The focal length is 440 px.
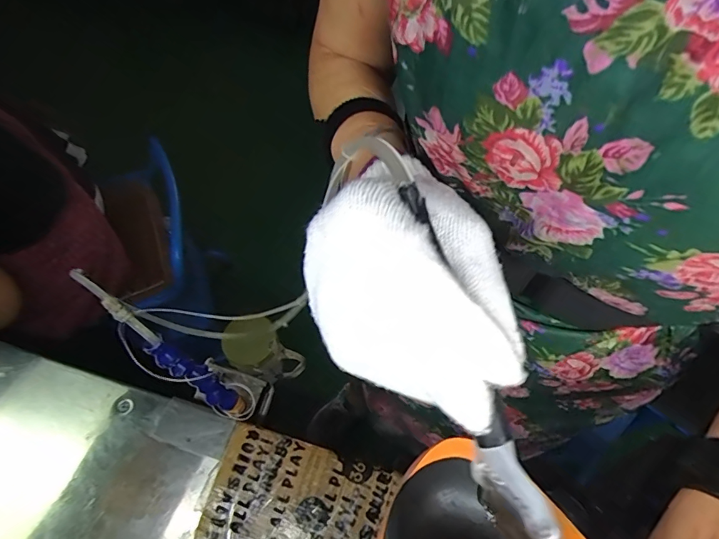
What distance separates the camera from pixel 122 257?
0.86 m

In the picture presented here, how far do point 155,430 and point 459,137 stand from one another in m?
0.48

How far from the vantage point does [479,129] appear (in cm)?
20.2

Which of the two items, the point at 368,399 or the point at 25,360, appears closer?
the point at 25,360

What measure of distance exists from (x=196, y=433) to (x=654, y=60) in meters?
0.53

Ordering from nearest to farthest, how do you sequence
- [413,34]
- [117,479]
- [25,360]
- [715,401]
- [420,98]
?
[413,34] < [420,98] < [715,401] < [117,479] < [25,360]

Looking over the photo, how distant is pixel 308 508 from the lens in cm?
46.8

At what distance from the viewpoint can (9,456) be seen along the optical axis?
2.760 ft

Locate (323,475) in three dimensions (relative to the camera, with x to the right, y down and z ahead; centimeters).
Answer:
(-4.0, 22.8, 48.3)

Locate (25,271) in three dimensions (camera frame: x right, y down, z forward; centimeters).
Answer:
(-51.6, 0.3, 67.5)

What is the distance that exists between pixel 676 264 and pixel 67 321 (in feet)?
2.79

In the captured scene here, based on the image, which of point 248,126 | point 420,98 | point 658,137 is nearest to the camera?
point 658,137

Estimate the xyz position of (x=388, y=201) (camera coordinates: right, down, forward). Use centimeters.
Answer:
(1.2, -2.8, 17.9)

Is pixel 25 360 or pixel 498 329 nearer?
pixel 498 329

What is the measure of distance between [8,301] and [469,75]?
729 millimetres

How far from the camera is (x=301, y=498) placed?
1.551 feet

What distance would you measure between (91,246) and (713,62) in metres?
0.88

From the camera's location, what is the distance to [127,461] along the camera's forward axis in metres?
0.49

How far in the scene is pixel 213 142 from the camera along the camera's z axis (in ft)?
3.20

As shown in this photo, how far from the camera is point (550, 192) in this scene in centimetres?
20.7

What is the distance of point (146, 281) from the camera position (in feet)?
2.99

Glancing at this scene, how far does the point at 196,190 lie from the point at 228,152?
0.420 ft

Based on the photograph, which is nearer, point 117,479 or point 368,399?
point 117,479
